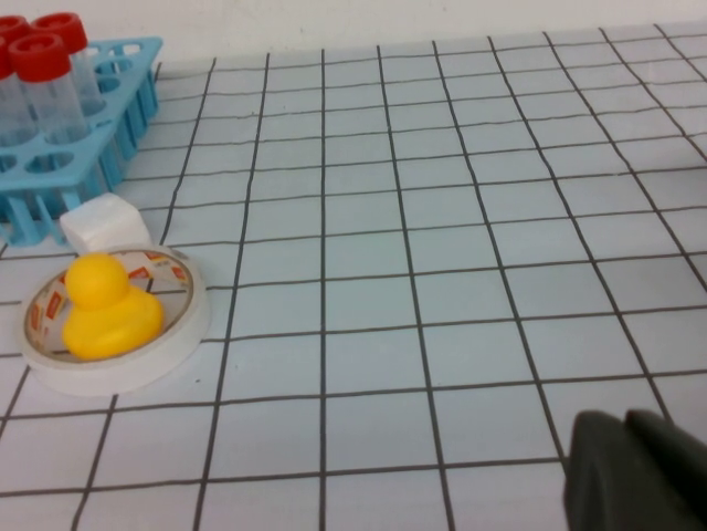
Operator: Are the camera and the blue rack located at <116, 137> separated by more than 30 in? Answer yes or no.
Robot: No.
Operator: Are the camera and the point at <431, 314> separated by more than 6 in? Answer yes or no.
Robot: Yes.
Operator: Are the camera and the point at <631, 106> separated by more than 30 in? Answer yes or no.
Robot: No.
